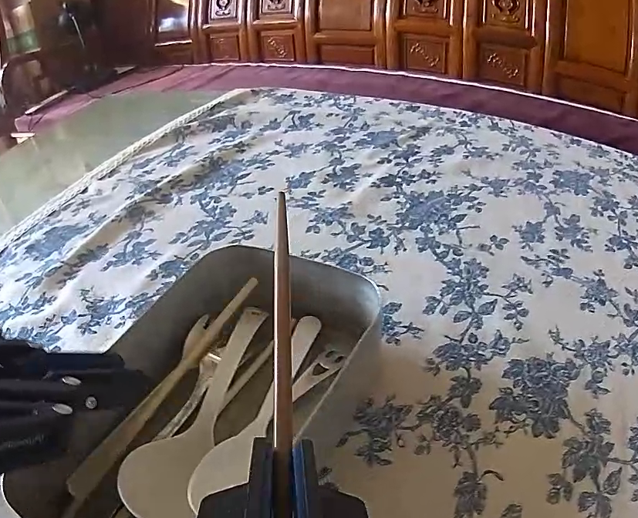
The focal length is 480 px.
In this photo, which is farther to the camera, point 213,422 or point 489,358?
point 489,358

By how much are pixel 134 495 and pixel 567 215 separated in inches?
16.73

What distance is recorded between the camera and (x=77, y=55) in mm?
1601

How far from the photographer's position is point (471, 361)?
28.3 centimetres

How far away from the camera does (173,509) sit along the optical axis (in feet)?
0.61

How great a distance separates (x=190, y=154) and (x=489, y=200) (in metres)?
0.36

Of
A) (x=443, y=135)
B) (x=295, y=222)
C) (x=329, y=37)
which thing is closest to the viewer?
(x=295, y=222)

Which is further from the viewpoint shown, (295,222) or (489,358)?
(295,222)

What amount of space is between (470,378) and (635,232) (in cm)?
27.0

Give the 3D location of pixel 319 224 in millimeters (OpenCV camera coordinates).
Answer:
(1, -30, 416)

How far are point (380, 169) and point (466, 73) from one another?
2.901 ft

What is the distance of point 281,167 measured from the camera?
0.52 m

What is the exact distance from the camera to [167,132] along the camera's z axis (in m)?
0.65

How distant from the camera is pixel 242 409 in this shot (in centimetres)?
25.5

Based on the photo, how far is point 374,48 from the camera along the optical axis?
1.30m

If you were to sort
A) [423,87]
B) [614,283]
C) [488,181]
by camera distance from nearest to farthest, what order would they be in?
[614,283] → [488,181] → [423,87]

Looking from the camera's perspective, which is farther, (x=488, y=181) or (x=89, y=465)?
(x=488, y=181)

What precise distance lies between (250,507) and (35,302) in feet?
1.21

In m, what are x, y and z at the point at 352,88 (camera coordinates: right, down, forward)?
(0.087, -0.420, 1.111)

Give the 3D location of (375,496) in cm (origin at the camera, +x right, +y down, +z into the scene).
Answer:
(3.0, 11.8, 21.5)

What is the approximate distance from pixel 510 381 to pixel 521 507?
0.08 m

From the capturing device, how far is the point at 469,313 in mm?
318

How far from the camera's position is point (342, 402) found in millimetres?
230
